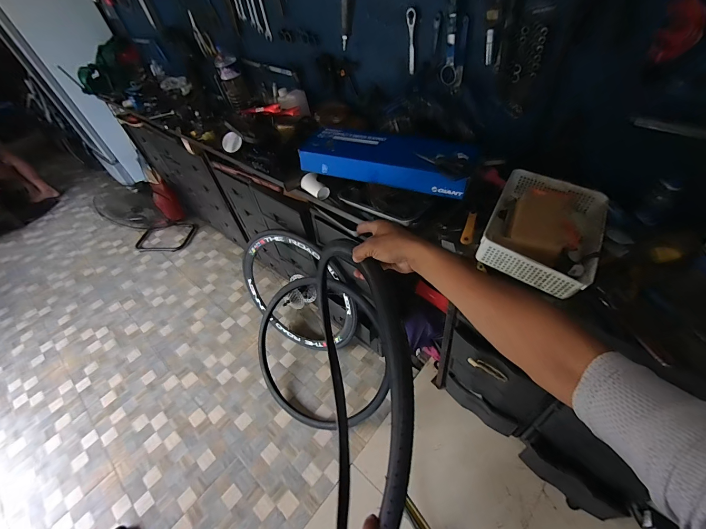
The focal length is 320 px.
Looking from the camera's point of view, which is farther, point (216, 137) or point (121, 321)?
point (121, 321)

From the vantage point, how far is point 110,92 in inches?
80.50

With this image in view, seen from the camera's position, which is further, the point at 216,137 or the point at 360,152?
the point at 216,137

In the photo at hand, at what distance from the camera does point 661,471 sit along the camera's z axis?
0.228 m

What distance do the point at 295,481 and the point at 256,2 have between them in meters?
1.899

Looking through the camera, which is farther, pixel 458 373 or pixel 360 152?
pixel 458 373

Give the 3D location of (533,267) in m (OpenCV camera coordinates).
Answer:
(0.405, 0.008, 0.727)

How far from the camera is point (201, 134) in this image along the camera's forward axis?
5.005ft

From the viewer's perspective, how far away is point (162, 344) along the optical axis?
1.814 meters

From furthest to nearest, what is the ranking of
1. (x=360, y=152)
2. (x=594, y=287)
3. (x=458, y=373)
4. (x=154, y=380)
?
(x=154, y=380) > (x=458, y=373) > (x=360, y=152) > (x=594, y=287)

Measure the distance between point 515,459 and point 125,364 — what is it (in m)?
1.930

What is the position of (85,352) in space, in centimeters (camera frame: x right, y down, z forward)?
(-148.8, 48.7, 179.9)

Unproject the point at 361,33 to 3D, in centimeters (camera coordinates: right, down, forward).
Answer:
(2.6, -73.6, 103.4)

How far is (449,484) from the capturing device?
3.977 feet

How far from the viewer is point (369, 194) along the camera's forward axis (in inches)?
37.13

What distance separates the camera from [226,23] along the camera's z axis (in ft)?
4.716

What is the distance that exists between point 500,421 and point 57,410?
2091 mm

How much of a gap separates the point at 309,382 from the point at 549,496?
3.427 ft

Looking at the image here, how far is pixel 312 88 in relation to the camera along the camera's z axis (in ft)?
4.409

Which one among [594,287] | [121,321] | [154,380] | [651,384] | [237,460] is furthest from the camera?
[121,321]

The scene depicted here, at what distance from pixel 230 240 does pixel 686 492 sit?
2.406 metres

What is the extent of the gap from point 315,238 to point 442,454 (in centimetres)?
99.2

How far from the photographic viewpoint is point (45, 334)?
1.934 meters
